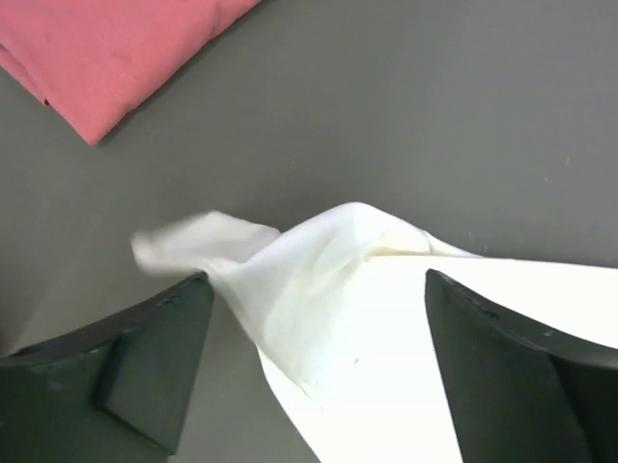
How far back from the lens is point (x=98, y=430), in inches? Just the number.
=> 2.9
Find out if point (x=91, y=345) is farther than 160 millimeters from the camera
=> No.
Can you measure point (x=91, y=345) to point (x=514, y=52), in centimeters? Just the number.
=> 34.2
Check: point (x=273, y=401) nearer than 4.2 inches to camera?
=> No.
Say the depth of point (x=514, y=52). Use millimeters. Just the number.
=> 295
